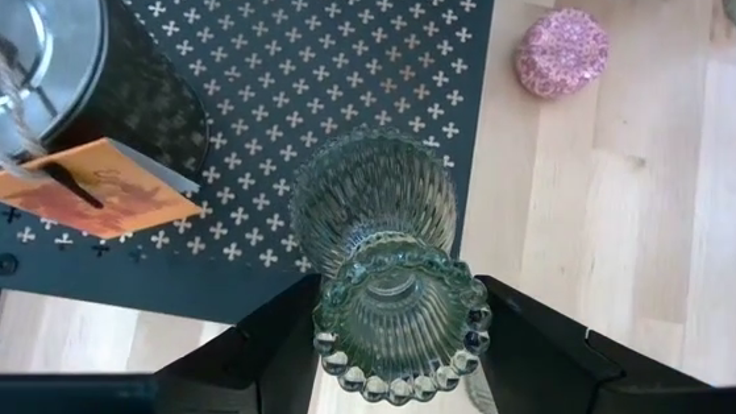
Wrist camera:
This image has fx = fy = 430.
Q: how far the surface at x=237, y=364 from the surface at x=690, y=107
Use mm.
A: Approx. 437 millimetres.
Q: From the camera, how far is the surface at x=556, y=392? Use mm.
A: Approx. 68 millimetres.
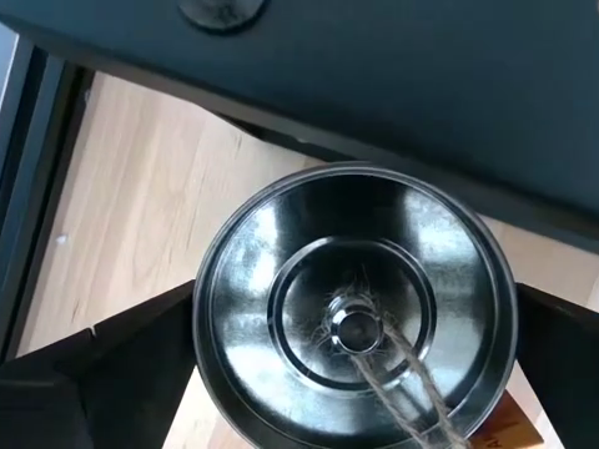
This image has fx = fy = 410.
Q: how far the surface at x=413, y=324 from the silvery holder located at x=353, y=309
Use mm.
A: Approx. 16 millimetres.
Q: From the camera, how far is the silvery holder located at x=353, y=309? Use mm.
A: Approx. 89 millimetres.
